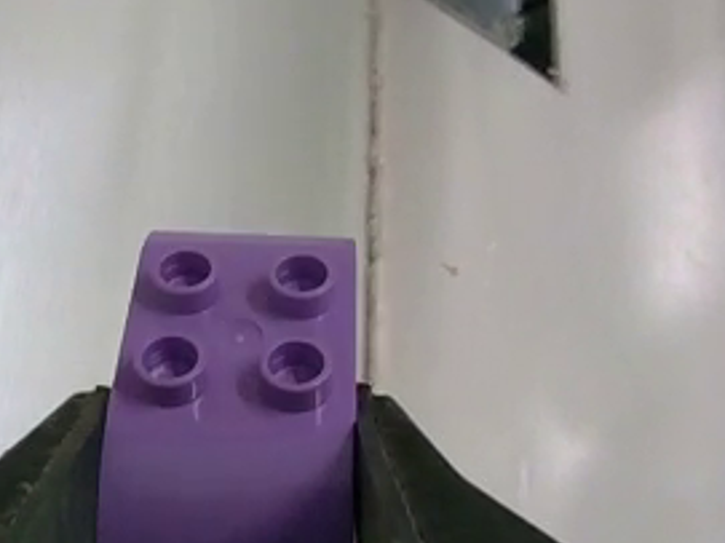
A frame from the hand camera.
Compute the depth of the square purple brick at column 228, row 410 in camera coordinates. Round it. Depth: 13 centimetres.
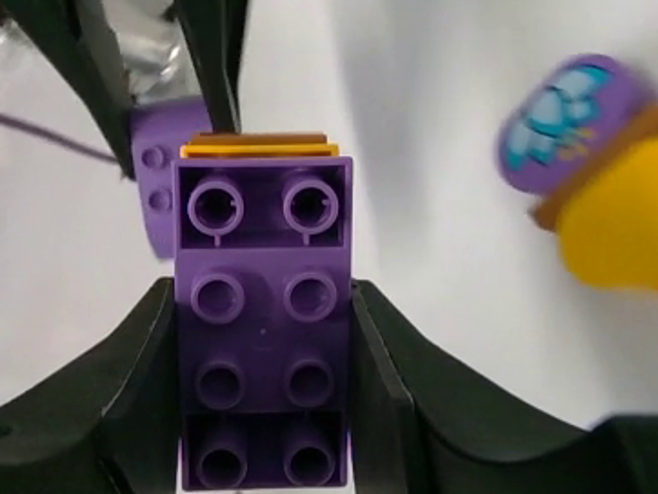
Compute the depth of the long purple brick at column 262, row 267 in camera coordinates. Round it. Depth: 12 centimetres.
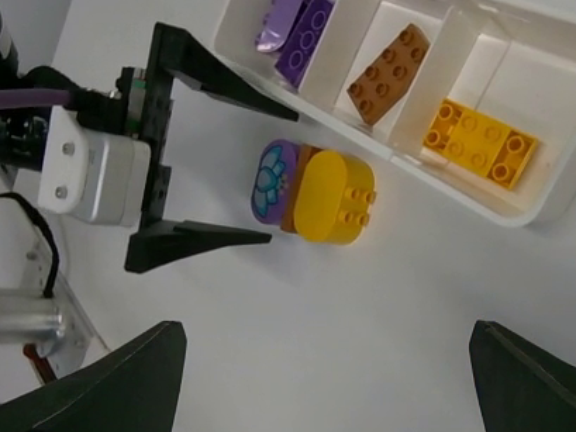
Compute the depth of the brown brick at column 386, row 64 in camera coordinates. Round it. Depth: 37 centimetres.
